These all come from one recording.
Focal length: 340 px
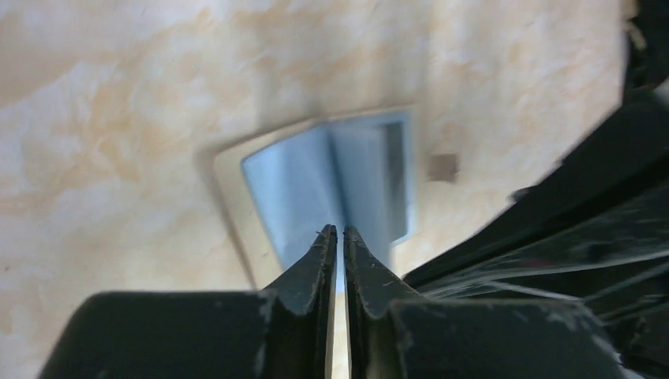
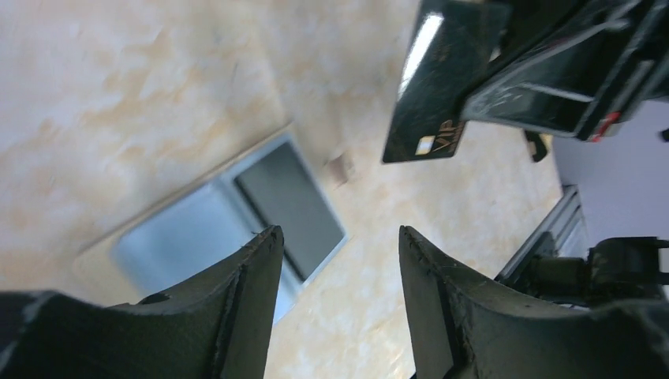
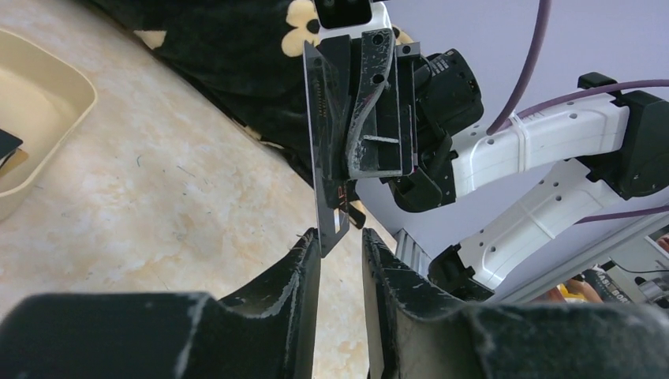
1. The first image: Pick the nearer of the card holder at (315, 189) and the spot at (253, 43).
The spot at (253, 43) is nearer the lens.
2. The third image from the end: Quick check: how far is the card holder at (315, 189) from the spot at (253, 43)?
About 0.089 m.
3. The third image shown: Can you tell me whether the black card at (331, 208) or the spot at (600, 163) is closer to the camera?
The black card at (331, 208).
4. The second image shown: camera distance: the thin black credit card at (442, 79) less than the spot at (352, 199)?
yes
